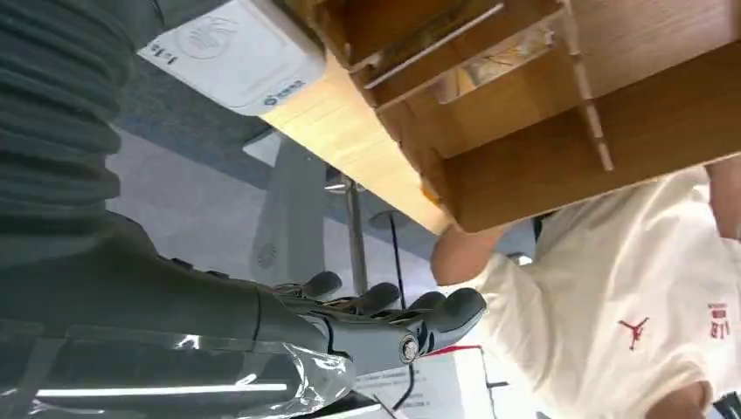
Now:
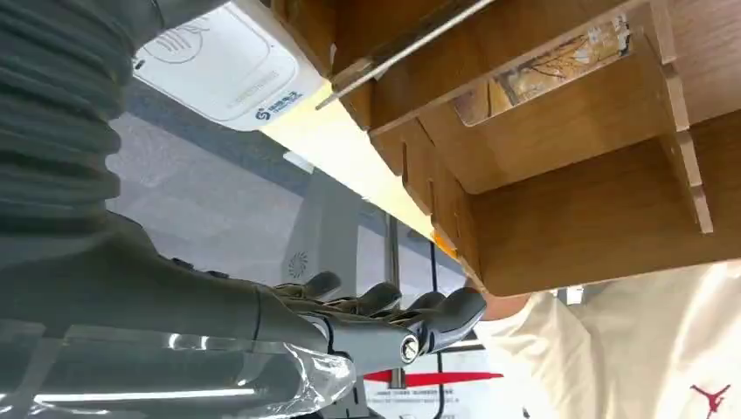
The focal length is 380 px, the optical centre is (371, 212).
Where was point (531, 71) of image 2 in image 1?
[488, 60]
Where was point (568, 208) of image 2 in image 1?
[517, 163]
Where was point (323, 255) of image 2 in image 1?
[292, 245]
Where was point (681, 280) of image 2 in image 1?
[608, 238]
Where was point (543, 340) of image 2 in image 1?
[503, 295]
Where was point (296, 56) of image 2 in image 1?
[306, 51]
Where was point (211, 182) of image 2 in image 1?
[168, 180]
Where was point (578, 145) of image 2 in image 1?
[522, 115]
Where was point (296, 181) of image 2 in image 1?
[257, 174]
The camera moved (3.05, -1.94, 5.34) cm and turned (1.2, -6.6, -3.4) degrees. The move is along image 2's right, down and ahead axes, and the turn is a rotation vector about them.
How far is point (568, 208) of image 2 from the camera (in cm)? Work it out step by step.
Same point in image 1: (517, 163)
Lens distortion: small
Corrected for the turn = (517, 163) rotated by (-1.2, 6.6, 3.4) degrees = (572, 179)
Parallax in y = 179 - 208 = -29 px
Pixels from centre = 179 - 212 = -33 px
Depth = (focal length × move down - pixels from centre × move ahead) / parallax = (380 × (-1.94) - (-33) × 5.34) / (-29) = (-737.2 - (-176.22)) / (-29) = -560.98 / (-29) = 19.3 cm
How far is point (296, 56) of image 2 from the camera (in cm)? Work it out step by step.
Same point in image 1: (306, 51)
Lens distortion: small
Corrected for the turn = (306, 51) rotated by (-1.2, 6.6, 3.4) degrees = (360, 60)
Parallax in x = 360 - 296 = 64 px
Pixels from centre = 360 - 371 = -11 px
Depth = (focal length × move right - pixels from centre × move ahead) / parallax = (380 × 3.05 - (-11) × 5.34) / 64 = (1159 - (-58.74)) / 64 = 1217.74 / 64 = 19.0 cm
